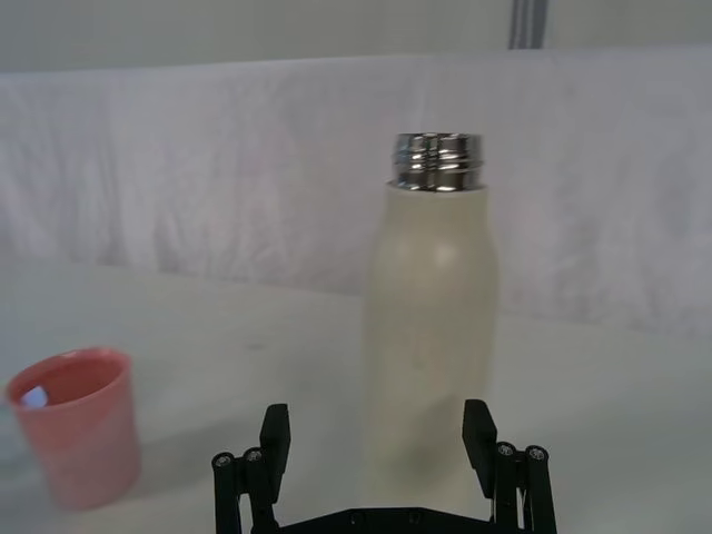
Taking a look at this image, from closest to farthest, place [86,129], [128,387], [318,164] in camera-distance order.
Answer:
[128,387] → [318,164] → [86,129]

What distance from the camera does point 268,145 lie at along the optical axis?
0.639 metres

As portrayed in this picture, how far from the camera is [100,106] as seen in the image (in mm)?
709

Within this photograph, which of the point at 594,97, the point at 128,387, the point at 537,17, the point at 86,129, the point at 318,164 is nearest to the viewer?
the point at 128,387

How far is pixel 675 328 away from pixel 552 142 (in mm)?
287

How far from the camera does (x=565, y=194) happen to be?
1.777 ft

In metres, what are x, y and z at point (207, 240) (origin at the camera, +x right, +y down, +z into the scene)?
(-0.252, -0.056, 0.729)

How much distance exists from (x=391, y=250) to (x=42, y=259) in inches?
32.67

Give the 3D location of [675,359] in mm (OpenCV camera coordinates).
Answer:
(325, 88, 445)

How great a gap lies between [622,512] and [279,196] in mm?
551

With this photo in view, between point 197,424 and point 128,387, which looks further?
point 197,424

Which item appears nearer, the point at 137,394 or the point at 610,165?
the point at 137,394

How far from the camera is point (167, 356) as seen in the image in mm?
458

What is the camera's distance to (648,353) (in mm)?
457

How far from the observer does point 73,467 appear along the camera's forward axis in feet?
0.864

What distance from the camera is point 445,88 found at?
0.544 meters

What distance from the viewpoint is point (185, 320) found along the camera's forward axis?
0.536 meters

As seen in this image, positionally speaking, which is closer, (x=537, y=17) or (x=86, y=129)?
(x=537, y=17)

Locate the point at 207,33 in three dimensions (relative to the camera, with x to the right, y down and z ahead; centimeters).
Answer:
(-30.4, -48.3, 87.3)

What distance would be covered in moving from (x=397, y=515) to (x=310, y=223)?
55.6cm

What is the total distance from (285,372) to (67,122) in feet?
2.076

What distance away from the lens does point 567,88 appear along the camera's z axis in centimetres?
50.7

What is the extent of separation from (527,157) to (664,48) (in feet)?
0.576
